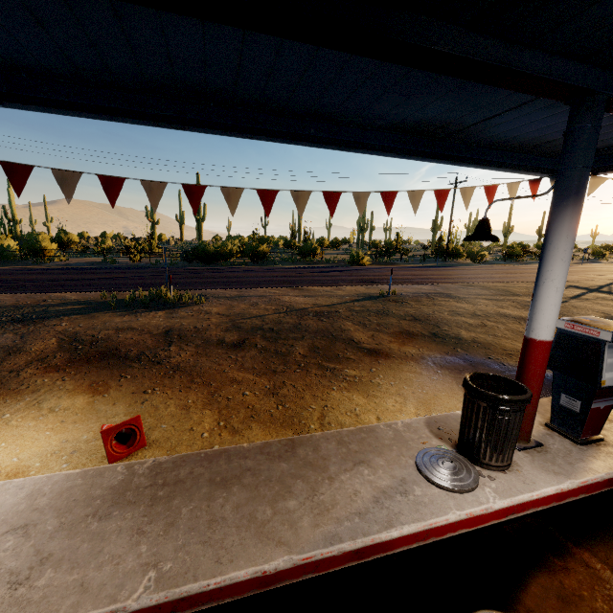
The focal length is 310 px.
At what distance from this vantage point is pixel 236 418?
14.6ft

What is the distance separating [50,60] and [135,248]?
91.1 feet

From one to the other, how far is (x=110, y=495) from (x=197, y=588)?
4.27 feet

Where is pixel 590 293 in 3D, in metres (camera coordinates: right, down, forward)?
(13.53, -0.62, 14.60)

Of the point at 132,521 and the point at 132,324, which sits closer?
the point at 132,521

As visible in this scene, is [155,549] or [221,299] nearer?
[155,549]

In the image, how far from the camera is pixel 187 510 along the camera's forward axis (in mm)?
2756

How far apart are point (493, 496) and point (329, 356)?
3.96 m

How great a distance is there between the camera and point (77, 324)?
7965 mm

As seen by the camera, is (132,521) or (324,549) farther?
(132,521)

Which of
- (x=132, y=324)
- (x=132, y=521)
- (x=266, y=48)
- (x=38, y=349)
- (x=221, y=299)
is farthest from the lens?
(x=221, y=299)

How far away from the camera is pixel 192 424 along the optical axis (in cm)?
421

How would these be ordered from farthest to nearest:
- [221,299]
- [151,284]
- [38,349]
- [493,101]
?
[151,284], [221,299], [38,349], [493,101]

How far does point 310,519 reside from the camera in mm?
2709

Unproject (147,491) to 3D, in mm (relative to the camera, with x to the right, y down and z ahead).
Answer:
(-1516, 1773, 2932)

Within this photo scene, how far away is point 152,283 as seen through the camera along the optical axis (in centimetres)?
1337

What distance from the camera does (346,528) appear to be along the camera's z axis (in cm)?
264

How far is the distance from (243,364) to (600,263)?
4299 cm

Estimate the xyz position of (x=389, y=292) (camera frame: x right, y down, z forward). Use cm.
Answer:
(343, -57, 1268)

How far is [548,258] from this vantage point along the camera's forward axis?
339cm

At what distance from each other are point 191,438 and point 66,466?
1.31 meters

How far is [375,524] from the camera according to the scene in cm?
269

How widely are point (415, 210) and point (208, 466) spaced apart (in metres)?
4.84
